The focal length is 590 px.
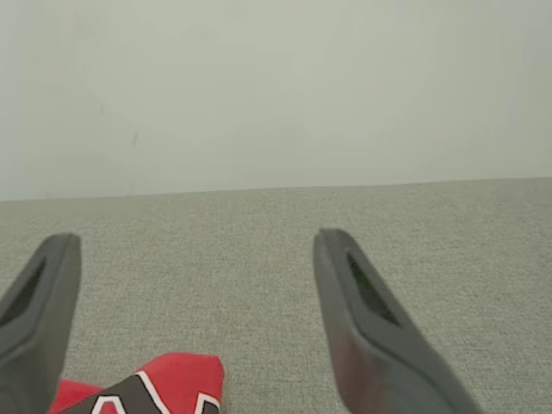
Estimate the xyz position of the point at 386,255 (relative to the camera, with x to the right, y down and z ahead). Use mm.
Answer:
(70, 31, 387)

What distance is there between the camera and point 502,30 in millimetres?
622

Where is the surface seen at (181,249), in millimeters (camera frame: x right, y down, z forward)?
(-65, 30, 399)

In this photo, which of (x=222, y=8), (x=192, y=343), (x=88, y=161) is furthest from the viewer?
(x=88, y=161)

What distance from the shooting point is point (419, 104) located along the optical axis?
0.655 m

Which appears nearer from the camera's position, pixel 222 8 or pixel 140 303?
pixel 140 303

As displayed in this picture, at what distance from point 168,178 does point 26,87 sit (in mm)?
191

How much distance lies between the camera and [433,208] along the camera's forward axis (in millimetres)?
457

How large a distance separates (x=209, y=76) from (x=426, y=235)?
1.063ft

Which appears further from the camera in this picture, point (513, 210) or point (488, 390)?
point (513, 210)

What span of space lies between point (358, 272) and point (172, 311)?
251 mm

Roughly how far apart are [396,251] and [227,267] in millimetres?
110

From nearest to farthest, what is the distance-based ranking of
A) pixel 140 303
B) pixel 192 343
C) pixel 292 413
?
pixel 292 413 < pixel 192 343 < pixel 140 303

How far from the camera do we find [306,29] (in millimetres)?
615

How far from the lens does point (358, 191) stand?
0.490 meters

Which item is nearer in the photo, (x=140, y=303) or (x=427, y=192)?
(x=140, y=303)

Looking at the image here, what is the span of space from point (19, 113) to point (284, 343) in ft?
1.582

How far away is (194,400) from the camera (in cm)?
24.0

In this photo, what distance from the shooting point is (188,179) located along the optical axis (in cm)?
68.5

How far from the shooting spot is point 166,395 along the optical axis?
23.8cm

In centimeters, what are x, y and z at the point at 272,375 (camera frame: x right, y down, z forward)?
(-0.2, 8.2, 29.0)

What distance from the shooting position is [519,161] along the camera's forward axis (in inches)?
27.07

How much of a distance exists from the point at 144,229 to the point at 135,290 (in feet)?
0.283
